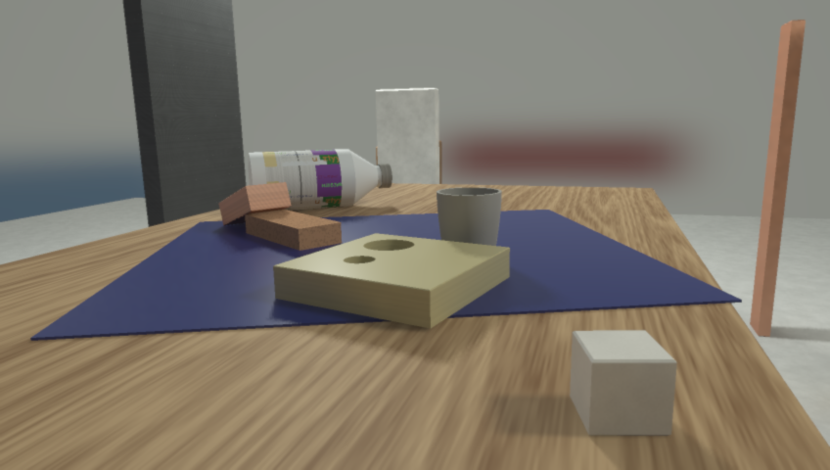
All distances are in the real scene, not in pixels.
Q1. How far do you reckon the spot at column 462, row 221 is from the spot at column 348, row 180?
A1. 11.5 in

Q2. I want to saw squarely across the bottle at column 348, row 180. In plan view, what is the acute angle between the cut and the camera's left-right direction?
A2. 71 degrees

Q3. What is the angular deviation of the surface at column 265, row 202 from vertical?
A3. 18 degrees

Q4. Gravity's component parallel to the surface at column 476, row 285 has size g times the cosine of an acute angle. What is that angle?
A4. 0 degrees

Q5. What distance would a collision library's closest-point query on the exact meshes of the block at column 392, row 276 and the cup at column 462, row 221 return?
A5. 0.4 in

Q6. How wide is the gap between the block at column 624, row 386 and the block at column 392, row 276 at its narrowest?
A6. 3.5 in

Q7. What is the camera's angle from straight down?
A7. 78 degrees

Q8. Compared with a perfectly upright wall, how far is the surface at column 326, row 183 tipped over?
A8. 3 degrees

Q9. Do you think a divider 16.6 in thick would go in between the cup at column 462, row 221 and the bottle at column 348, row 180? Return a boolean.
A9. false

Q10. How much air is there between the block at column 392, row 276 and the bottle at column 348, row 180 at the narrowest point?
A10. 9.7 in

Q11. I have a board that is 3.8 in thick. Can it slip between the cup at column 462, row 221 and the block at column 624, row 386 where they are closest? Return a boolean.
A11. true

